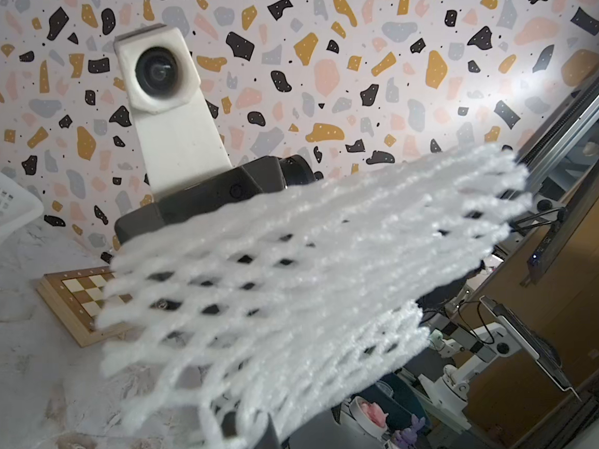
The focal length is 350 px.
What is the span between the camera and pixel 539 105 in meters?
0.73

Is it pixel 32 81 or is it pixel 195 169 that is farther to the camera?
pixel 32 81

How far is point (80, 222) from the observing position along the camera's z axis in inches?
26.98

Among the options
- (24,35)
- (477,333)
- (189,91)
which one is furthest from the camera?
(477,333)

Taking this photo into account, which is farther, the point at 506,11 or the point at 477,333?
the point at 477,333

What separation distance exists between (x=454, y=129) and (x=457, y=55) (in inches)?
4.99

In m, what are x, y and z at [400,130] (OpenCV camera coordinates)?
(0.192, -0.171, 0.728)

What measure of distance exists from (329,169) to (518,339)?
0.43 m

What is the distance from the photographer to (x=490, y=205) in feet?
0.33

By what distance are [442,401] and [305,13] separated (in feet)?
3.81

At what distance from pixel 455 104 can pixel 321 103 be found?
258mm

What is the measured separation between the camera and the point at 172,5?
0.63m

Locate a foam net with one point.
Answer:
(298, 286)

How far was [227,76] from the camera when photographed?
67.2 cm

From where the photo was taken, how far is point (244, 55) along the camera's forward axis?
669 millimetres

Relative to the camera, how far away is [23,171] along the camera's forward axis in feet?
2.13

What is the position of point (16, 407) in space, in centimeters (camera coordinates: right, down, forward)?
(-31.4, 19.0, 34.2)

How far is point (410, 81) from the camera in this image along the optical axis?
71.4 centimetres
